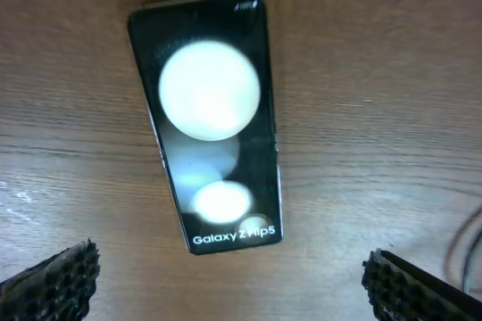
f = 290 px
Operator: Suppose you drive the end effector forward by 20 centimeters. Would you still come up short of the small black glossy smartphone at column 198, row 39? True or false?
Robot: false
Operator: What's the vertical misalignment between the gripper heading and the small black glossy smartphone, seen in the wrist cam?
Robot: 6.3 centimeters up
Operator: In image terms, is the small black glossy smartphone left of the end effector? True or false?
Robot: true
